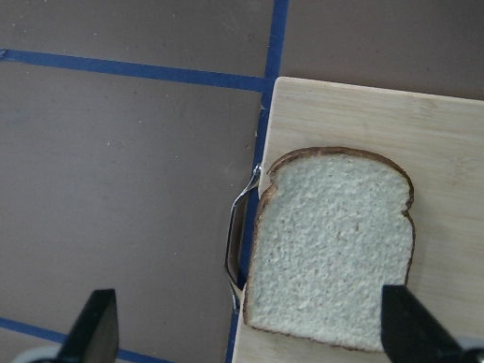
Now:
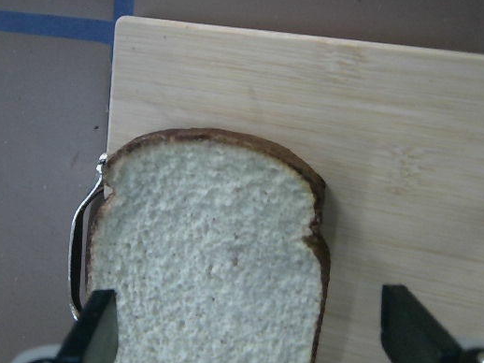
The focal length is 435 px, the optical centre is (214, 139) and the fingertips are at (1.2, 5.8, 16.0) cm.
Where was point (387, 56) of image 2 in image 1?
[449, 104]
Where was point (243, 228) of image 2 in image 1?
[363, 207]
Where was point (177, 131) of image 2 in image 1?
[319, 148]
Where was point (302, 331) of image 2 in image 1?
[398, 269]
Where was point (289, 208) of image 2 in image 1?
[393, 193]
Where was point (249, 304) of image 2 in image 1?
[364, 255]
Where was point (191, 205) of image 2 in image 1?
[328, 194]
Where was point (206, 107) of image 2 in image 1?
[334, 133]
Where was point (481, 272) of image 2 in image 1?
out of view
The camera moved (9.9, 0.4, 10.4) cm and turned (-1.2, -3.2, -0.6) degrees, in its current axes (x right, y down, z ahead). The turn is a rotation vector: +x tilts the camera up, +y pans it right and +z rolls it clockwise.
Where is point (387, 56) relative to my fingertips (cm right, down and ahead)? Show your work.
Match in image 1: (449, 104)
Lens distortion: small
With the camera's turn undone = (449, 104) rotated by (1.2, 3.2, 0.6) degrees = (482, 96)
Shift in x = 482 − 387 = 95 px
Pixels from centre = 482 − 214 = 268 px
Depth = (focal length × move right − pixels from centre × move ahead) ÷ shift = (435 × 9.9 − 268 × 10.4) ÷ 95 = (4306.5 − 2787.2) ÷ 95 = 1519.3 ÷ 95 = 16.0 cm
Right of the camera = (x − centre x) × depth ÷ focal length = (387 − 214) × 16.0 ÷ 435 = 6.4 cm
Down from the camera = (y − centre y) × depth ÷ focal length = (56 − 139) × 16.0 ÷ 435 = -3.1 cm
Offset = (right, down, depth) − fingertips = (6.4, -3.1, 16.0) − (1.2, 5.8, 16.0) = (5.2, -8.9, 0.0) cm
Would closing now pinch that exact spot? no
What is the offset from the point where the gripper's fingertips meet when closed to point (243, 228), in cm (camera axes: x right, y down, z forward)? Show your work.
Match in image 1: (363, 207)
Lens distortion: small
With the camera's turn undone = (363, 207) rotated by (1.2, 3.2, 0.6) degrees = (389, 201)
Shift in x = 389 − 243 = 146 px
Pixels from centre = 389 − 214 = 175 px
Depth = (focal length × move right − pixels from centre × move ahead) ÷ shift = (435 × 9.9 − 175 × 10.4) ÷ 146 = (4306.5 − 1820) ÷ 146 = 2486.5 ÷ 146 = 17.0 cm
Right of the camera = (x − centre x) × depth ÷ focal length = (243 − 214) × 17.0 ÷ 435 = 1.1 cm
Down from the camera = (y − centre y) × depth ÷ focal length = (228 − 139) × 17.0 ÷ 435 = 3.5 cm
Offset = (right, down, depth) − fingertips = (1.1, 3.5, 17.0) − (1.2, 5.8, 16.0) = (-0.1, -2.3, 1.0) cm
Would closing now pinch that exact spot? no
